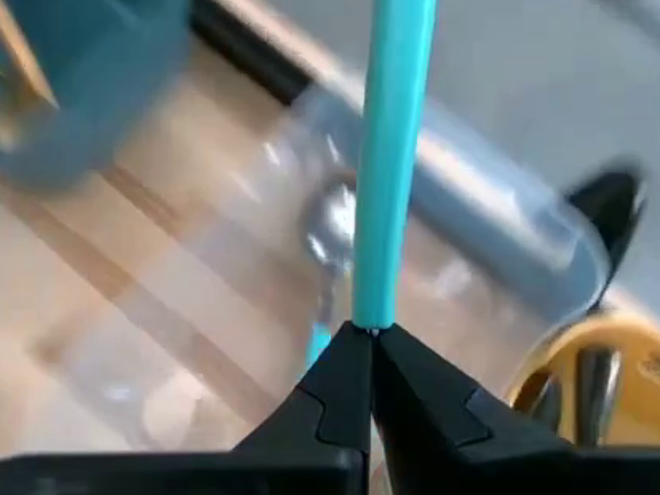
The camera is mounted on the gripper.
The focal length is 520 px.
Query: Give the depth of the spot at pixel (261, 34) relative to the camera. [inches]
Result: It's roughly 11.5 inches from the lens.
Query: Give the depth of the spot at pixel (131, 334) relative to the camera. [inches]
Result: It's roughly 10.1 inches from the lens.
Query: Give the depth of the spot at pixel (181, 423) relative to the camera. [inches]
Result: It's roughly 9.8 inches from the lens.
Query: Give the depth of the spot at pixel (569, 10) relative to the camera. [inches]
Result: It's roughly 45.4 inches from the lens.
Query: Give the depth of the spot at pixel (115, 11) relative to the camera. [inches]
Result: It's roughly 11.6 inches from the lens.
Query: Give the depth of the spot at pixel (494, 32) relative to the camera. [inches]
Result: It's roughly 43.9 inches from the lens.
